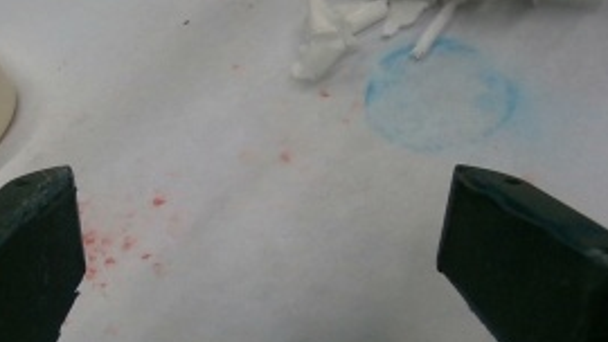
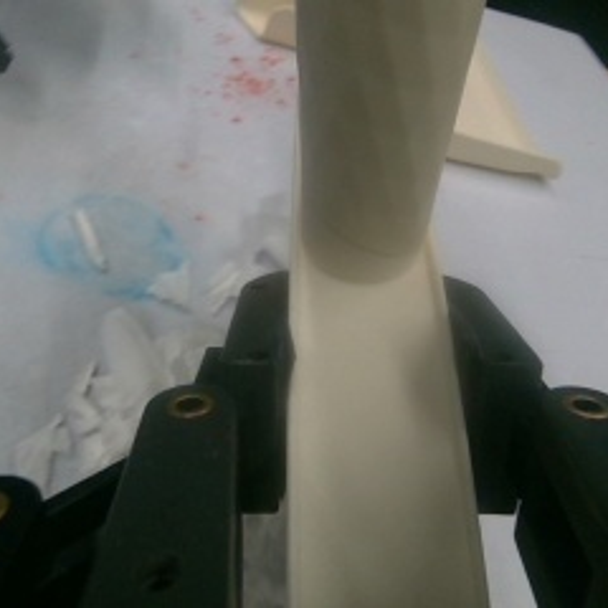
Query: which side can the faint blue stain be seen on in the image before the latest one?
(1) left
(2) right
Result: 2
